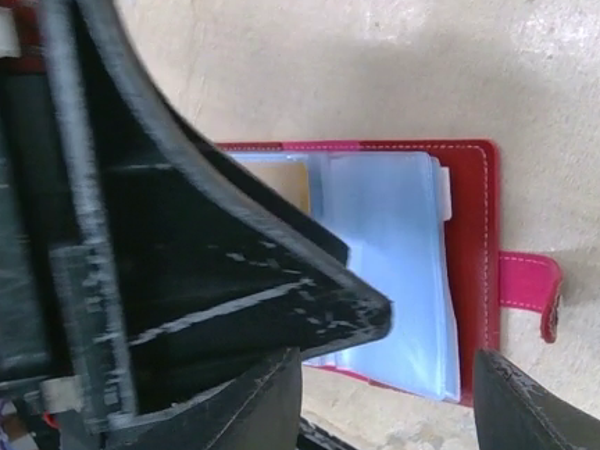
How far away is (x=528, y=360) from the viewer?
0.216 meters

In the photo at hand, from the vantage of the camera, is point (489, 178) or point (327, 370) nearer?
point (489, 178)

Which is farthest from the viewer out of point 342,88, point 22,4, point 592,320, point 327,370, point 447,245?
point 327,370

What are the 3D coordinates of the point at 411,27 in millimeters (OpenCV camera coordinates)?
(42, -74, 226)

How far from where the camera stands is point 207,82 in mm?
298

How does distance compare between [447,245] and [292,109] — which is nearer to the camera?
[447,245]

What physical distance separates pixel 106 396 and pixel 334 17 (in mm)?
169

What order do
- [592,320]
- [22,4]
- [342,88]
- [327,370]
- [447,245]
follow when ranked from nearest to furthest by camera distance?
[22,4] → [592,320] → [447,245] → [342,88] → [327,370]

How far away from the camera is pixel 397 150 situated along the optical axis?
22.8cm

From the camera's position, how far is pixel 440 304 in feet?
0.713

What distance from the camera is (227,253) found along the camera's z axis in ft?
0.525

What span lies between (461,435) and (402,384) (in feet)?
0.116

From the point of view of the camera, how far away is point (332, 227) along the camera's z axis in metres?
0.250

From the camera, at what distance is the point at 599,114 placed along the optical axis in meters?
0.187

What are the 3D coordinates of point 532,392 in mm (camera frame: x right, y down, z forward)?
(42, 30, 104)

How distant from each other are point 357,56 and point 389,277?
0.290 ft

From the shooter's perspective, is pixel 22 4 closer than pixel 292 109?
Yes

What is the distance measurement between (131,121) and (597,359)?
169 mm

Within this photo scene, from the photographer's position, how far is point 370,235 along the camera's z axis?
0.239 metres

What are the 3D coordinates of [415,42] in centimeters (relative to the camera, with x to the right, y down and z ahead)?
(4.4, -6.8, 22.6)

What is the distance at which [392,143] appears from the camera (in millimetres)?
236

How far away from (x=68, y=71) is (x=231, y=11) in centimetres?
16.8

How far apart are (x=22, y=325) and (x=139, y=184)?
0.041 metres
